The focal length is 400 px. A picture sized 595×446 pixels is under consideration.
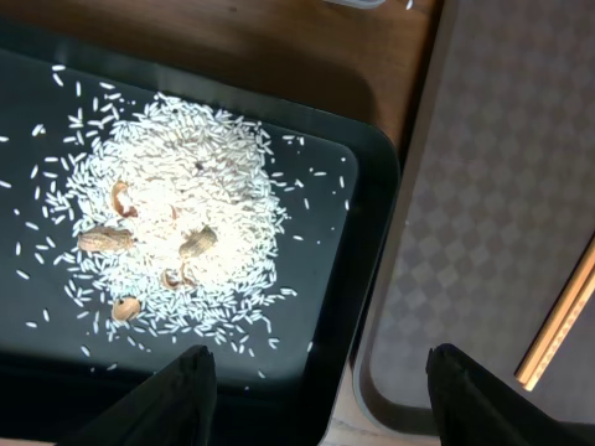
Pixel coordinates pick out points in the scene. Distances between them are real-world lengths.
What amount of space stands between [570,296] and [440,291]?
3.83 inches

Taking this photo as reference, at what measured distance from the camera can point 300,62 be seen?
22.0 centimetres

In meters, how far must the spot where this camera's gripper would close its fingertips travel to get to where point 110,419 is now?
0.047

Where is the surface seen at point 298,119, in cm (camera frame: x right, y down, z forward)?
(0.1, -5.3, 20.5)

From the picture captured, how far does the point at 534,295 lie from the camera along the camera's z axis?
0.858ft

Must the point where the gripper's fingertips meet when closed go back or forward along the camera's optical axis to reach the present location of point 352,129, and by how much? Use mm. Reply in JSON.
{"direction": "forward", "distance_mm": 104}

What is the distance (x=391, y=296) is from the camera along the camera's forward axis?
248mm

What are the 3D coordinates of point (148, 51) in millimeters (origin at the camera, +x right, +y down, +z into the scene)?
(-77, -89, 211)

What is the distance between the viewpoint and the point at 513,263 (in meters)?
0.255

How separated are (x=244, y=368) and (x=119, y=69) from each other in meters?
0.177

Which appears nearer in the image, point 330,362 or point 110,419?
point 110,419

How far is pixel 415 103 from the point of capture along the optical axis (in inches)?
9.14

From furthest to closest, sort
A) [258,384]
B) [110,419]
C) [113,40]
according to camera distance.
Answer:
[258,384] → [113,40] → [110,419]

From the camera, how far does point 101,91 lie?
208mm

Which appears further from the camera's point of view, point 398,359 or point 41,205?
point 398,359

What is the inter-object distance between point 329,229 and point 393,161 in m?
0.061

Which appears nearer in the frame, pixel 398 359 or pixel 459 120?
pixel 459 120

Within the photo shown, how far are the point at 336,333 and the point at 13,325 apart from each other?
176 millimetres

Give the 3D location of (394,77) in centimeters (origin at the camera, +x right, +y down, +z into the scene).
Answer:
(5.6, -8.4, 22.8)

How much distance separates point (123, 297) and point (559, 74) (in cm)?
29.0

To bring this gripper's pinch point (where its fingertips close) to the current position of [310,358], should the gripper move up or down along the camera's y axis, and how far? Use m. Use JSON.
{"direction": "down", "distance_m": 0.050}

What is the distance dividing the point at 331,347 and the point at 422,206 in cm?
10.0

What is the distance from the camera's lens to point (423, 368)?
0.261 metres

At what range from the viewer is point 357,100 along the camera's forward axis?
8.97 inches

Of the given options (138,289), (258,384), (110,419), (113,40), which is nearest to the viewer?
(110,419)

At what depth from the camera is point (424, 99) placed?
0.747 feet

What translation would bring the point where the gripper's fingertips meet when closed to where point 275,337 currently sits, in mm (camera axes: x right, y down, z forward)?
(-17, 36, 150)
